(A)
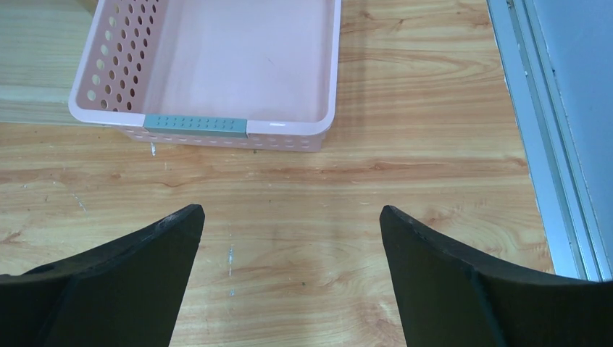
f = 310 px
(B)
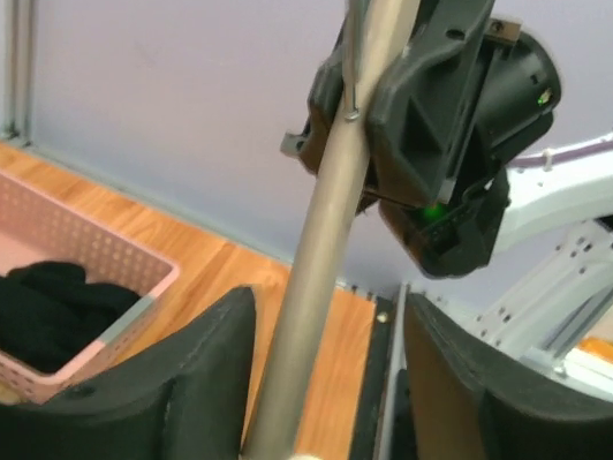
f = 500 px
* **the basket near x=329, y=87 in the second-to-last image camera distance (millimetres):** 238
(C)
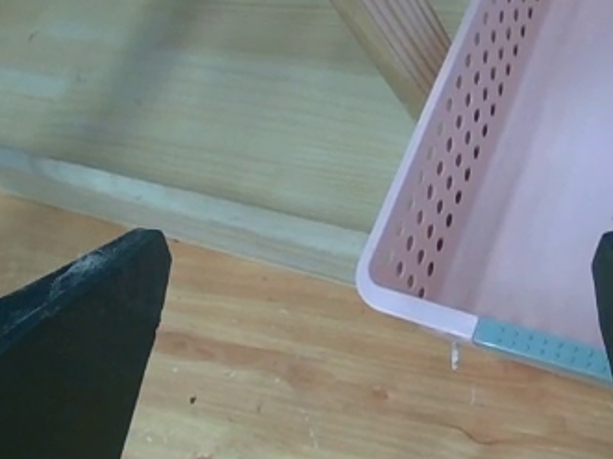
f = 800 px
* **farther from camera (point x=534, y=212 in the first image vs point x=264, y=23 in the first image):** point x=264, y=23 in the first image
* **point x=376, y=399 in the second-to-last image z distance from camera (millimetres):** 642
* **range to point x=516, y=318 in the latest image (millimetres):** 415
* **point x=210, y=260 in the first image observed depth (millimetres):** 286
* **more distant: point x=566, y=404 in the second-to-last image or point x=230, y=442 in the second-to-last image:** point x=230, y=442 in the second-to-last image
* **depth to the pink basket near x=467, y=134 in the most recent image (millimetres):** 434
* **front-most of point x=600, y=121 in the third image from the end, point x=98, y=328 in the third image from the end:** point x=98, y=328 in the third image from the end
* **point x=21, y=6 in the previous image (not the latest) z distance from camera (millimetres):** 777
